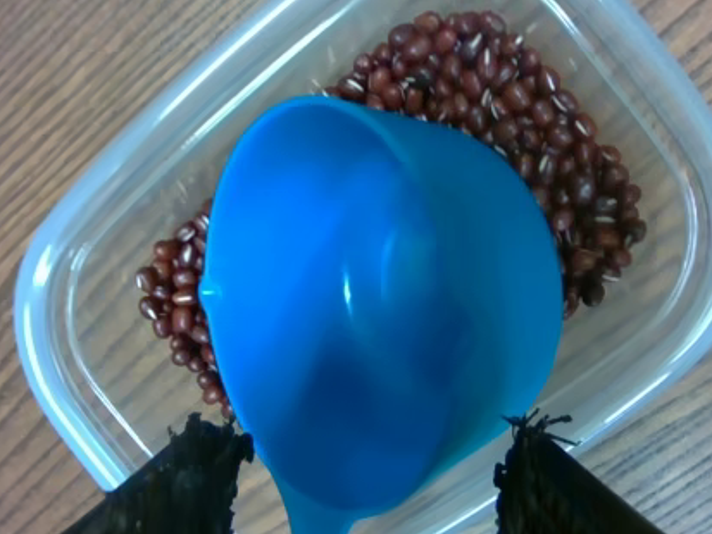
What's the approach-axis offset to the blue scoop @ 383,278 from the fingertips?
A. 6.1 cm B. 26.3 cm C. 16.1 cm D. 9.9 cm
A

